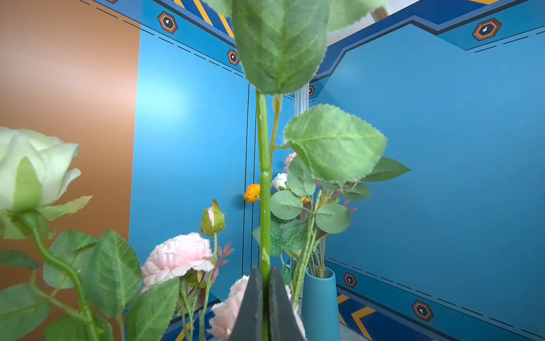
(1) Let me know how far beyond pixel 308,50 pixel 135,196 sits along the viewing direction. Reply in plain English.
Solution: The distance from the camera to pixel 135,196 minus the distance to pixel 308,50 comes out to 37.1 cm.
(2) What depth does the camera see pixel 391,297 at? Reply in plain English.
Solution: The scene depth at pixel 391,297 is 57.6 cm.
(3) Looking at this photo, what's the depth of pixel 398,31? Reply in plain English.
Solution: The estimated depth of pixel 398,31 from the camera is 59.1 cm.
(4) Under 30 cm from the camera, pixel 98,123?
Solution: no
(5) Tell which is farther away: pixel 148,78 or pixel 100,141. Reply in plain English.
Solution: Seen from the camera, of pixel 148,78 and pixel 100,141 the further one is pixel 148,78.
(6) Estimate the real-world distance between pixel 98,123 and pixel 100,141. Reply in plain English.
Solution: The Euclidean distance from pixel 98,123 to pixel 100,141 measures 3.4 cm.
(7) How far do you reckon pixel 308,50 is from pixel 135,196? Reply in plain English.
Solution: Between pixel 308,50 and pixel 135,196, the distance is 49.6 cm.
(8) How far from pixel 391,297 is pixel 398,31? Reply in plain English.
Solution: The Euclidean distance from pixel 398,31 to pixel 391,297 measures 76.1 cm.
